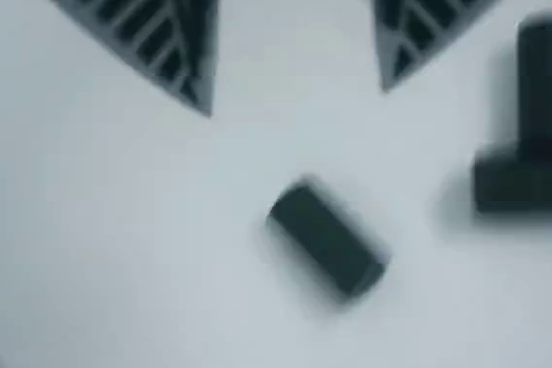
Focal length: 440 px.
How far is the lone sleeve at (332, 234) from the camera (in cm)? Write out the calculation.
True size: about 2.9 cm
Edge pixels: (309, 257), (347, 222)
Apparent size = sqrt((347 - 309)^2 + (257 - 222)^2) = 52 px
Distance = focal length * true size / apparent size = 440 * 2.9 / 52 = 24.5 cm
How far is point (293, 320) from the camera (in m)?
0.28
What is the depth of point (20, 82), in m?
0.25
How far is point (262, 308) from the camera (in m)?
0.28
